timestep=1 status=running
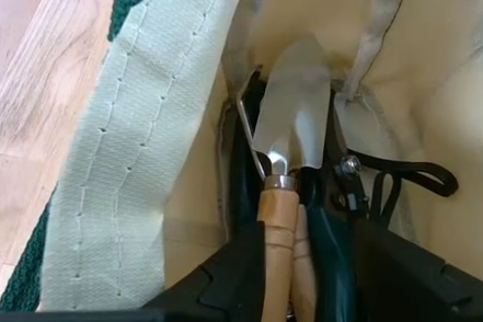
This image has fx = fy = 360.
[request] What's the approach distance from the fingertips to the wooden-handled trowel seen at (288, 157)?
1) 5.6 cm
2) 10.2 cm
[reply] 1
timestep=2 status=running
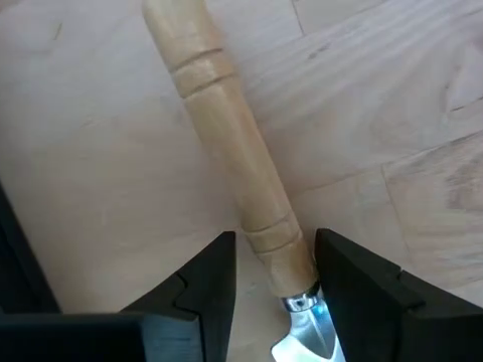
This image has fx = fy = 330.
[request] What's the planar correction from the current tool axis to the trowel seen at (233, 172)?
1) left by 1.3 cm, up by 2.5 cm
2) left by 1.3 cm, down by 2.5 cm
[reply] 1
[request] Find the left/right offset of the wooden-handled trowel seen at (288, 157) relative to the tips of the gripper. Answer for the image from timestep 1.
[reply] left by 0.3 cm
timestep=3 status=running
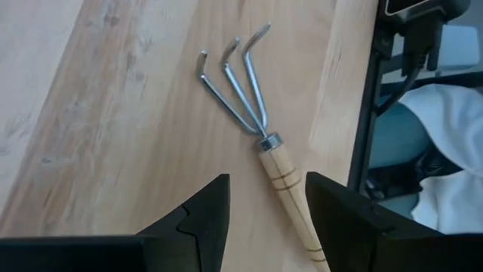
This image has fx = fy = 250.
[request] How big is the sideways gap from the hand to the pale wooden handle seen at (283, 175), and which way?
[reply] right by 1.3 cm
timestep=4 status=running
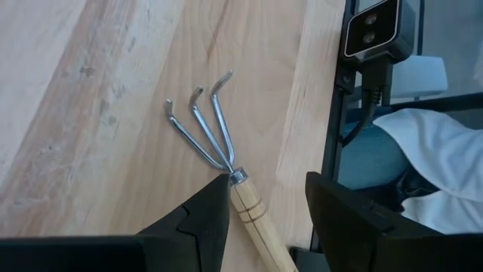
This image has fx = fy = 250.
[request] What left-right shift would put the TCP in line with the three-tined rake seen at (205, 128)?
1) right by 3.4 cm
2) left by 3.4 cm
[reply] 2
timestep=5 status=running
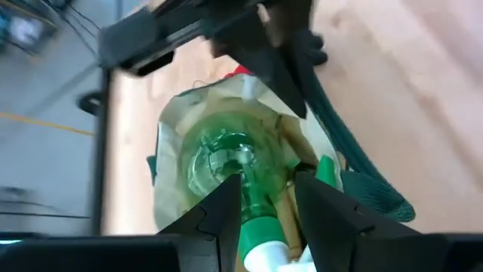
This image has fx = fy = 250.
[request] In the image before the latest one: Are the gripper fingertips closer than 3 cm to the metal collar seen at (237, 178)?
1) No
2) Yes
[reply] 1
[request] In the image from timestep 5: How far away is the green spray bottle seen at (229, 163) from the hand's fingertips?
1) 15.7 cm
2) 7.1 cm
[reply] 2
